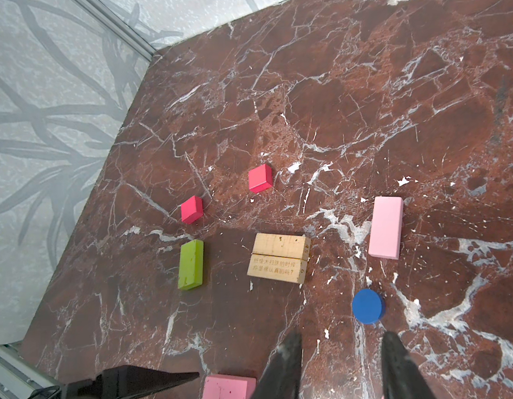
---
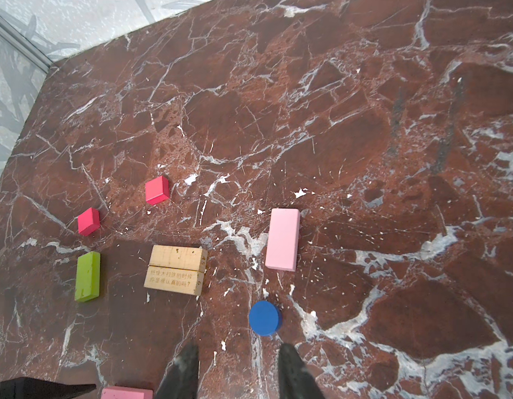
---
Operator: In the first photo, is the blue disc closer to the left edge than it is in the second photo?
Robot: no
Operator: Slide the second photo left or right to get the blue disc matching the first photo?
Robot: right
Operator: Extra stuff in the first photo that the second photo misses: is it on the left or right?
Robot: left
